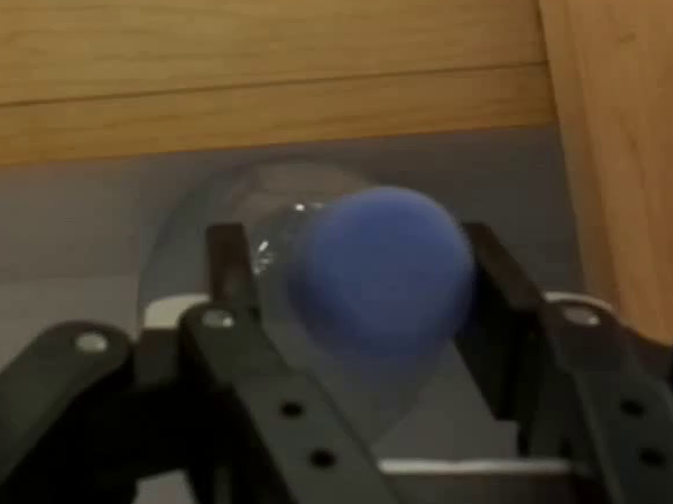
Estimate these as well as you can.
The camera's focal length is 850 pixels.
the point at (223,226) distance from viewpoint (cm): 16.0
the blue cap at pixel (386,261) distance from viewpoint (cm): 15.4
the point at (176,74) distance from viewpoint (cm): 21.6
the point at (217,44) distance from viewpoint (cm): 21.8
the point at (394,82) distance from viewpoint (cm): 22.3
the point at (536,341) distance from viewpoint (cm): 13.3
